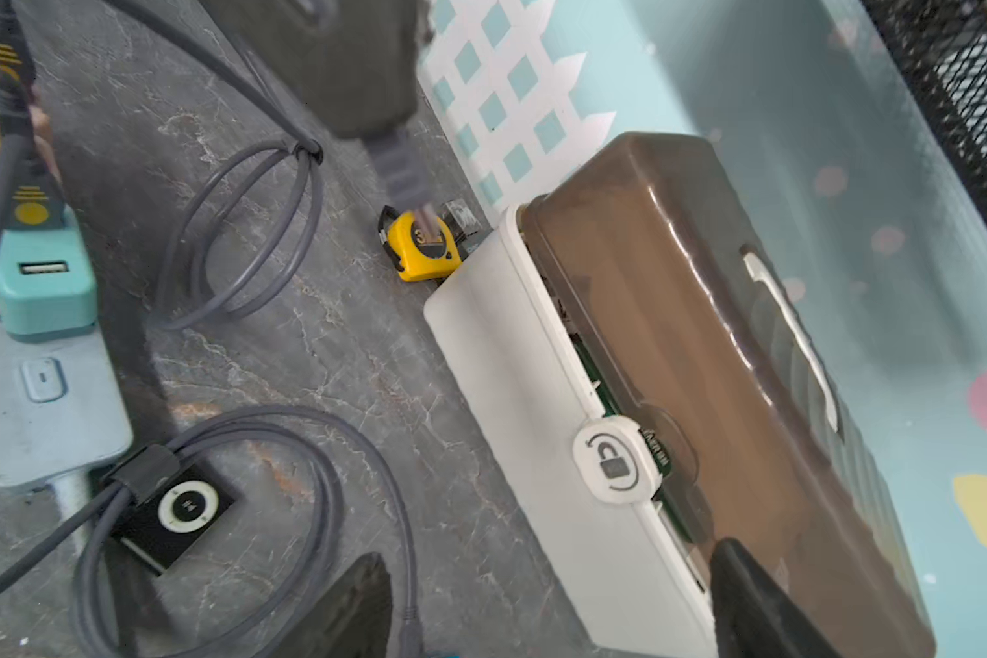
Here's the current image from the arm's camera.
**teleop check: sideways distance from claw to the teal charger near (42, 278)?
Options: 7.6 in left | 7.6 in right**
7.6 in left

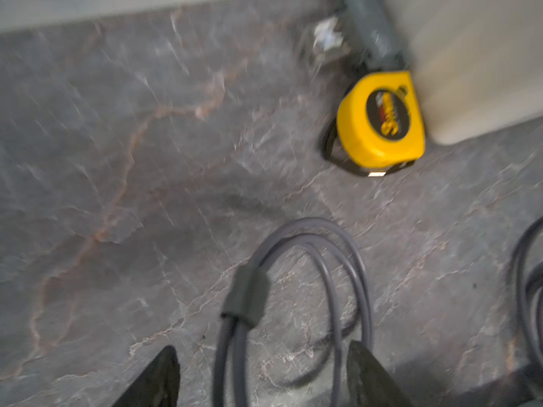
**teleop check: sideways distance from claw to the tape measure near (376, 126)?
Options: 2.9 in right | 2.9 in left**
2.9 in right

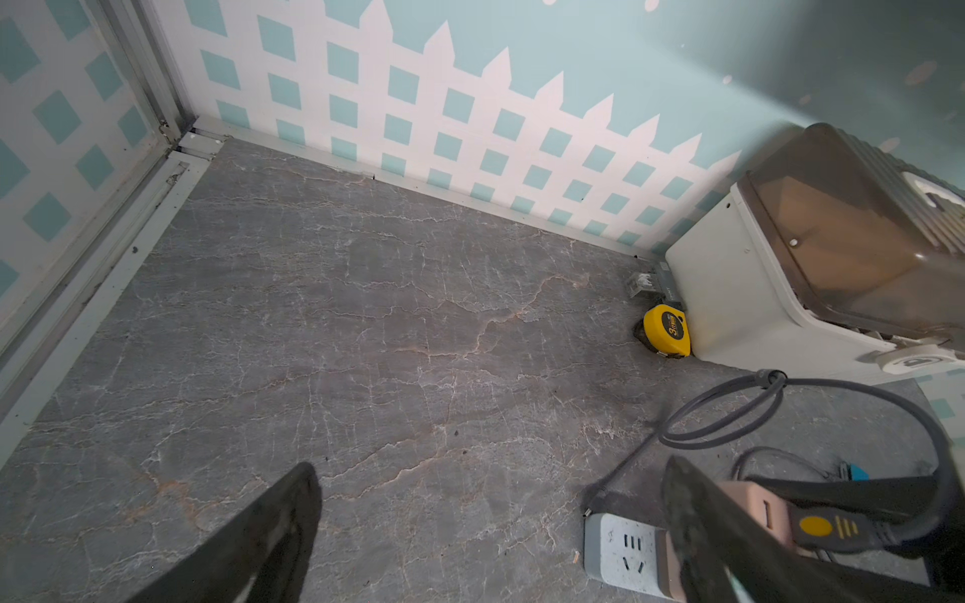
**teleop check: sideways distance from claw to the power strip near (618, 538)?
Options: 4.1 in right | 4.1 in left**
4.1 in right

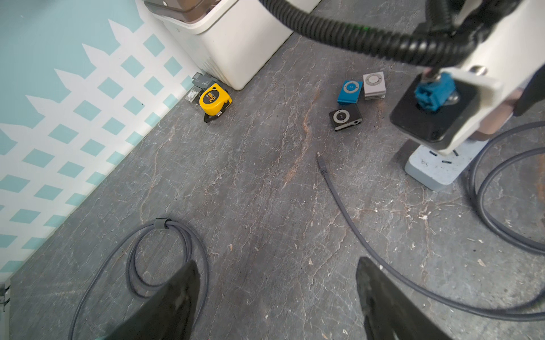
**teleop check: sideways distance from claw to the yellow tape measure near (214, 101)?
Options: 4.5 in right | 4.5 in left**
4.5 in left

